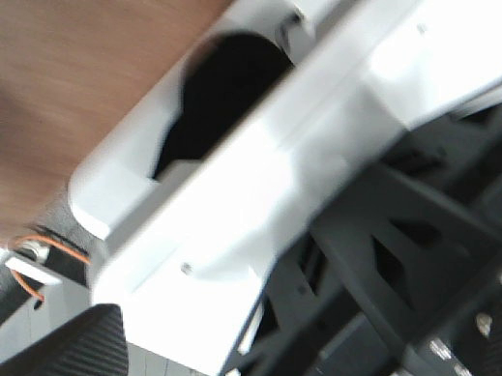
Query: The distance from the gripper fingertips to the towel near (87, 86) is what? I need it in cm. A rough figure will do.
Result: approx 10 centimeters
